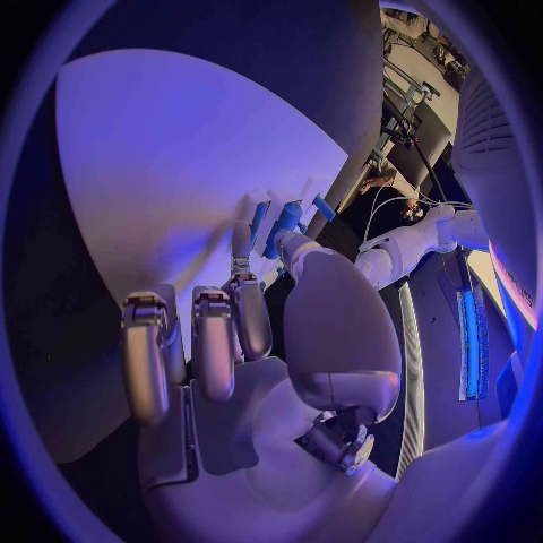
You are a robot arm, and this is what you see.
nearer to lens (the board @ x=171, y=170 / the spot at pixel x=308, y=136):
board @ x=171, y=170
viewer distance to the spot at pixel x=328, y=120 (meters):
0.130
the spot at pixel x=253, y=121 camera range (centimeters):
7.6
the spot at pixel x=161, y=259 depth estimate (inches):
3.4
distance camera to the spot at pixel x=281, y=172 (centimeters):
13.2
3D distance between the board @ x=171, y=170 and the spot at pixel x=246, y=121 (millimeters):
47
